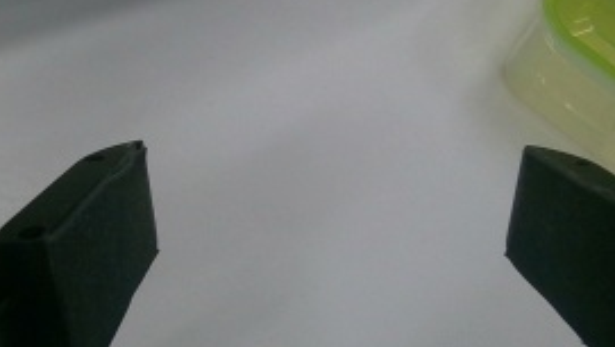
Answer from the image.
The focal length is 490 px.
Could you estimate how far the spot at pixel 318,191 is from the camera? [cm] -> 20.4 centimetres
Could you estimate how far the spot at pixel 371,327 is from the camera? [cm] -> 18.5 centimetres
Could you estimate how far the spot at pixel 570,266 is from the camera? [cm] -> 9.0 centimetres
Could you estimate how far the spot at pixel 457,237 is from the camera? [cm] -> 21.3 centimetres
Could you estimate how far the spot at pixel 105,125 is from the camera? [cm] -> 19.1 centimetres
